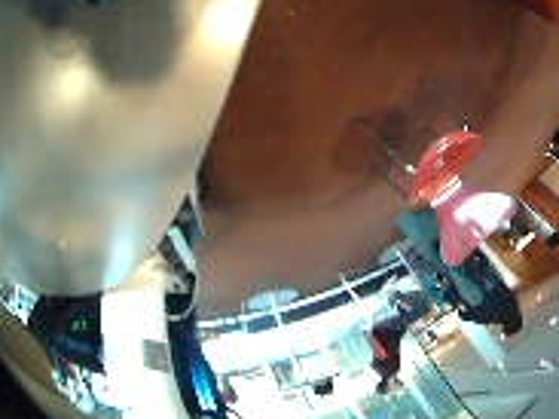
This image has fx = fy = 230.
Who's closer to the camera, the point at 499,145 or the point at 517,13? Answer in a sentence.
Answer:
From the camera's viewpoint, the closer of the point at 499,145 and the point at 517,13 is the point at 517,13.
Determine whether the point at 533,246 is positioned at a distance of less than 9 metres from the camera. Write 1 for yes and 0 for no.
Answer:
1
Find the depth of the point at 517,4. Report lengths in m. Round it. Answer in a sentence.
Answer:
The point at 517,4 has a depth from the camera of 0.5 metres.
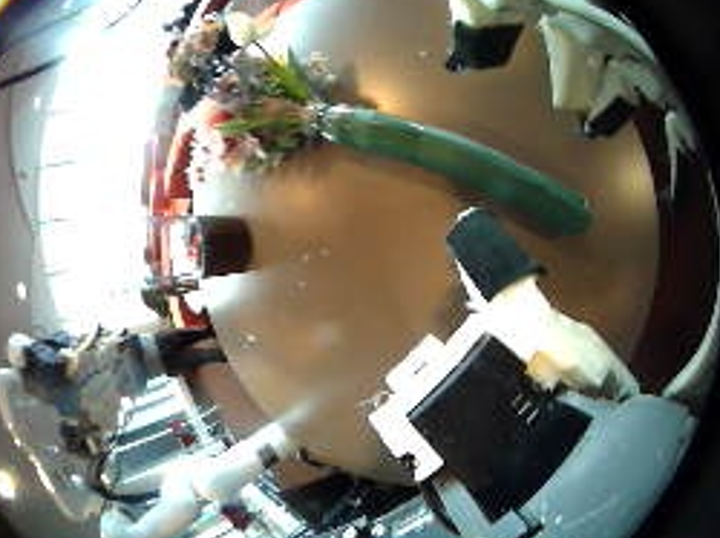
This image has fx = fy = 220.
Who's closer to the camera, the point at 370,292 or the point at 459,125? Answer in a sentence.
Answer:
From the camera's viewpoint, the closer of the point at 370,292 and the point at 459,125 is the point at 459,125.
Determine whether the point at 401,289 is positioned at a distance of less than 0.09 metres from the camera. Write 1 for yes and 0 for no.
Answer:
0
Find the depth of the point at 211,378. Report lengths in m. Round it. Answer in a sentence.
Answer:
The point at 211,378 has a depth from the camera of 2.9 metres.
